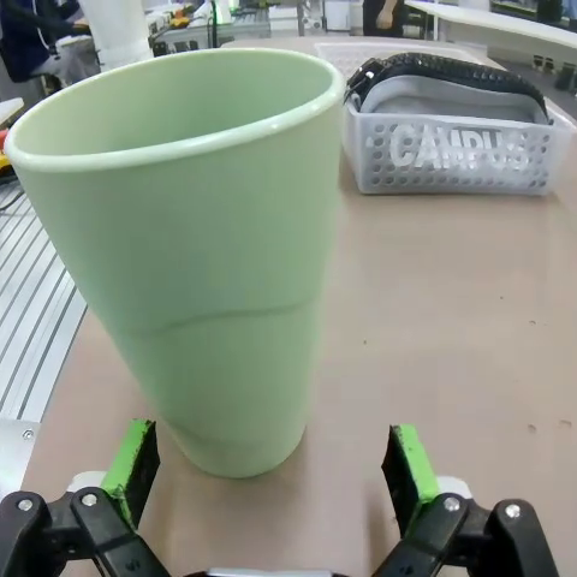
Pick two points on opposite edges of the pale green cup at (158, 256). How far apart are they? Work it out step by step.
Actual size ≈ 6.9 cm
Edge pixels: (57, 250), (324, 268)
Size in the image = sqrt((324 - 57)^2 + (268 - 250)^2) = 268 px
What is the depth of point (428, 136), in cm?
30.2
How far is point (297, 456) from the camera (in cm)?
19.4
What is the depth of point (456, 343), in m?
0.230
